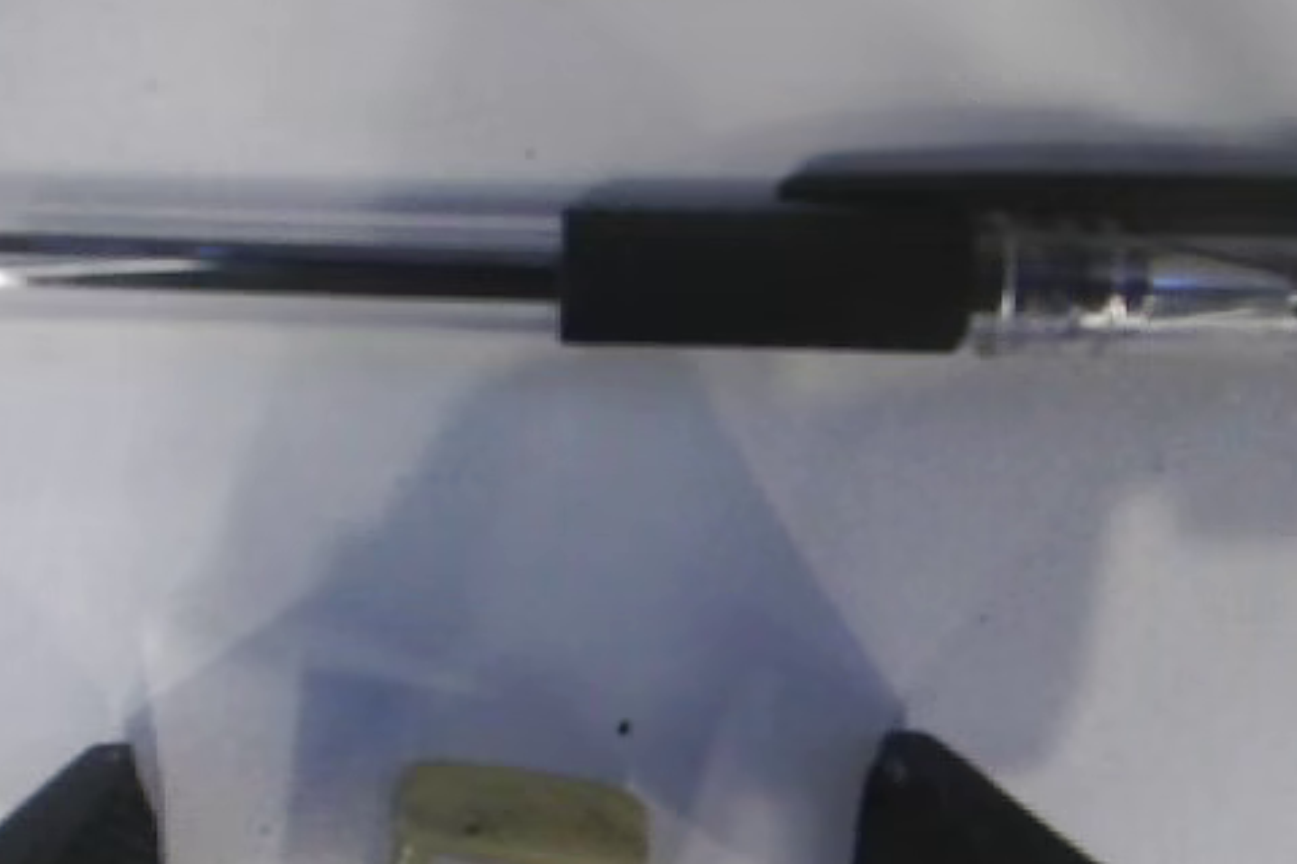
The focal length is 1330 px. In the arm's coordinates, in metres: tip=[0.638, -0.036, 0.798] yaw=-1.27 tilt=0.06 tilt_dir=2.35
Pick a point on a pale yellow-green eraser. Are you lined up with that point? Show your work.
Pale yellow-green eraser: at (518, 862)
Spot straight below the gripper: (496, 776)
Offset right in the image: about 0.002 m
Offset up in the image: about -0.001 m
Image right, in the arm's axes = (cos(yaw), sin(yaw)) = (cos(-1.27), sin(-1.27)) = (0.296, -0.955)
Image up, in the arm's axes = (-sin(yaw), cos(yaw)) = (0.955, 0.296)
Move = offset right * image right + offset up * image up = 0.002 * (0.296, -0.955) + (-0.001) * (0.955, 0.296) = (0.000, -0.002) m
New position = tip + move = (0.638, -0.036) + (0.000, -0.002) = (0.638, -0.038) m
Distance to move = sqrt(0.000^2 + (-0.002)^2) = 0.002 m
Lined up (within 0.02 m)? 0.002 < 0.02, so yes
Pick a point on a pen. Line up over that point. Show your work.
Pen: at (995, 264)
Spot straight below the gripper: (496, 776)
Offset right in the image: about 0.036 m
Offset up in the image: about 0.049 m
Image right, in the arm's axes = (cos(yaw), sin(yaw)) = (cos(-1.27), sin(-1.27)) = (0.296, -0.955)
Image up, in the arm's axes = (-sin(yaw), cos(yaw)) = (0.955, 0.296)
Move = offset right * image right + offset up * image up = 0.036 * (0.296, -0.955) + 0.049 * (0.955, 0.296) = (0.057, -0.020) m
New position = tip + move = (0.638, -0.036) + (0.057, -0.020) = (0.695, -0.056) m
Distance to move = sqrt(0.057^2 + (-0.020)^2) = 0.060 m
Already lined up (within 0.02 m)? 0.060 >= 0.02, so no
